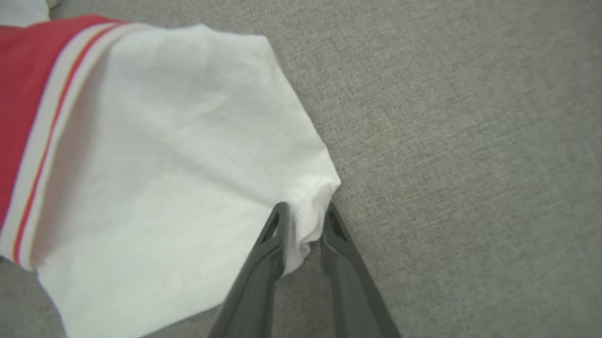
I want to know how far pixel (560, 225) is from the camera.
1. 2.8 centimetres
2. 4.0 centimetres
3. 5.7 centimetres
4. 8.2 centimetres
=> 4
